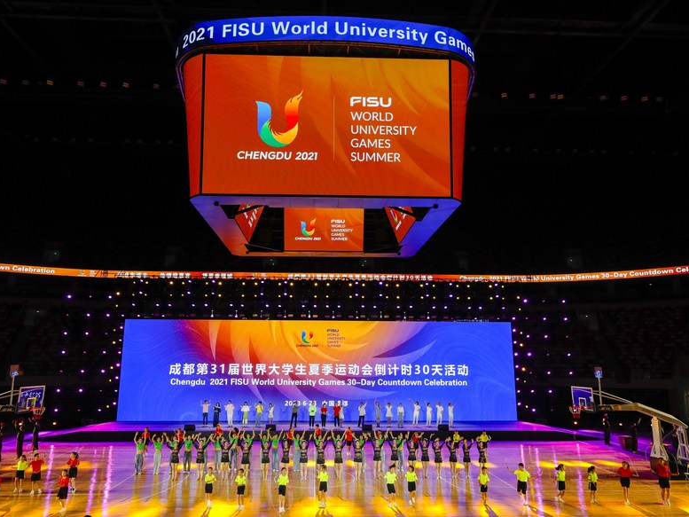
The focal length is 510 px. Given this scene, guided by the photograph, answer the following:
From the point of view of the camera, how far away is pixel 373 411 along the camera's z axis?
29.6 m

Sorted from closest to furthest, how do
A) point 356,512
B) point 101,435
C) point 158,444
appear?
point 356,512, point 158,444, point 101,435

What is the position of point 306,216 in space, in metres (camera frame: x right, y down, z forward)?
(-0.83, -0.90, 10.95)

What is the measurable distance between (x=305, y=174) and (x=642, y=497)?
15749 mm

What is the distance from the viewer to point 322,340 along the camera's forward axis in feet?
98.9

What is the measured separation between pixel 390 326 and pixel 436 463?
12.3 m

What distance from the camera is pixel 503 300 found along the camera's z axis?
31246 mm

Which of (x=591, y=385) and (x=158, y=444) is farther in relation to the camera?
(x=591, y=385)

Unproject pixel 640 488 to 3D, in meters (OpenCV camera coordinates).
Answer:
(9.89, 7.68, 17.44)

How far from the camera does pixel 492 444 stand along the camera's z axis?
83.6ft

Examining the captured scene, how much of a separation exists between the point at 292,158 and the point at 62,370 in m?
28.5

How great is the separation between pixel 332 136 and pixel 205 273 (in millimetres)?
23221

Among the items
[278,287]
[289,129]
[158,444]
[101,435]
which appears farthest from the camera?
[278,287]

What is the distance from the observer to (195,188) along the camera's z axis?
6.97 m

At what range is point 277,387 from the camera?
29438 millimetres

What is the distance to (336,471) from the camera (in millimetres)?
18566

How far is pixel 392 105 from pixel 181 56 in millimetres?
3177

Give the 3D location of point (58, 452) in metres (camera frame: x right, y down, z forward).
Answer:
(-12.73, 8.63, 22.19)

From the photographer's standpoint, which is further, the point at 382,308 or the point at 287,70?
the point at 382,308

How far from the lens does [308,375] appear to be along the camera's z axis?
2969 centimetres

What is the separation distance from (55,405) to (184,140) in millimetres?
17703

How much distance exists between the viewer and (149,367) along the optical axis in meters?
29.1

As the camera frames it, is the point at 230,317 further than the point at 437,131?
Yes
